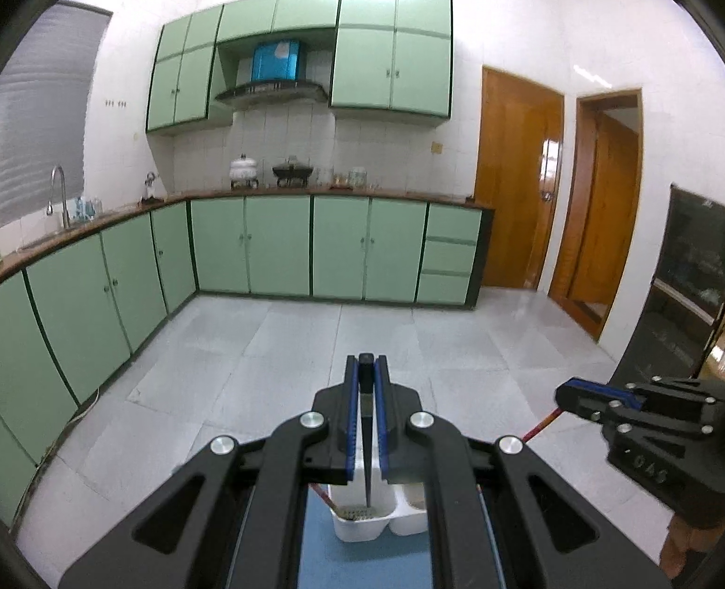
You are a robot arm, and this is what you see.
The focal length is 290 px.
Prompt: Which is the more faraway one, the surface at (527, 410) or the surface at (217, 69)?
Response: The surface at (217, 69).

Prompt: What's the camera's distance to the surface at (477, 166)?
Response: About 6.9 feet.

Prompt: Camera-to-surface at (309, 149) range?
Response: About 6.8 feet.

Prompt: Is the surface at (207, 110) more than 10 feet from where the picture was taken? Yes or no?
Response: No.

Prompt: Let me know whether the surface at (540, 338) is farther from the camera than 13 feet. Yes or no?
Response: No.

Prompt: What depth does the camera see the surface at (387, 323) at?
Response: About 6.1 feet.

